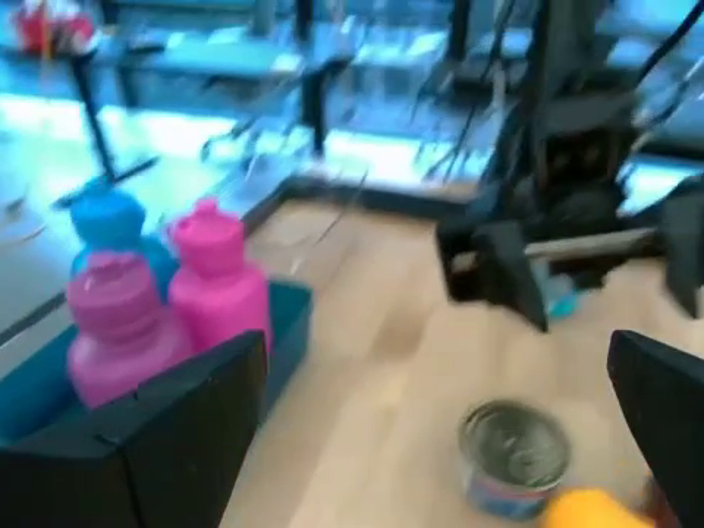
[request] Which one's nearer, pixel x=15, y=433 or pixel x=389, y=283?
[A] pixel x=15, y=433 [B] pixel x=389, y=283
[reply] [A] pixel x=15, y=433
[request] What is the direct line distance between pixel x=15, y=433 and pixel x=96, y=396?
[A] 0.147 m [B] 0.070 m [C] 0.034 m
[reply] [A] 0.147 m
[request] Now determine: pixel x=559, y=434 or pixel x=216, y=449, which is farther from the camera?
[A] pixel x=216, y=449 [B] pixel x=559, y=434
[reply] [B] pixel x=559, y=434
[request] which one is more distant pixel x=96, y=396 or pixel x=363, y=330
[A] pixel x=363, y=330 [B] pixel x=96, y=396
[reply] [A] pixel x=363, y=330
[request] Camera distance of pixel x=621, y=286?
[A] 0.604 m [B] 0.856 m [C] 0.426 m [D] 0.300 m
[reply] [A] 0.604 m
[request] What is the Euclidean distance between pixel x=559, y=434 and pixel x=389, y=283?
[A] 0.471 m [B] 0.300 m
[reply] [B] 0.300 m
